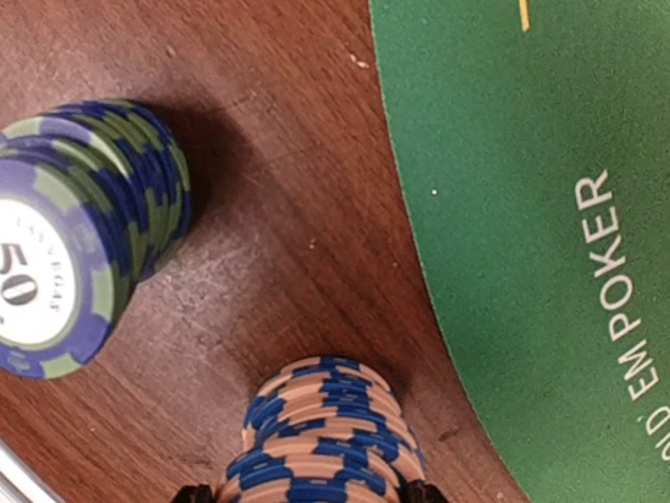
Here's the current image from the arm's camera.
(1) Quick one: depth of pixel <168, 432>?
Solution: 12.7 cm
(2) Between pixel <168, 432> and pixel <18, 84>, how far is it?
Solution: 10.4 cm
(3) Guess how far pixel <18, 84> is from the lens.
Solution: 10.2 cm
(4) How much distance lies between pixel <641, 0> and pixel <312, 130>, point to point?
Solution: 9.3 cm
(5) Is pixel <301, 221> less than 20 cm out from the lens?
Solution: Yes
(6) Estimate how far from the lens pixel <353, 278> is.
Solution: 11.7 cm
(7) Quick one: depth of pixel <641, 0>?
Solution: 9.8 cm
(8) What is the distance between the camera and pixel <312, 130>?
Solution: 10.8 cm
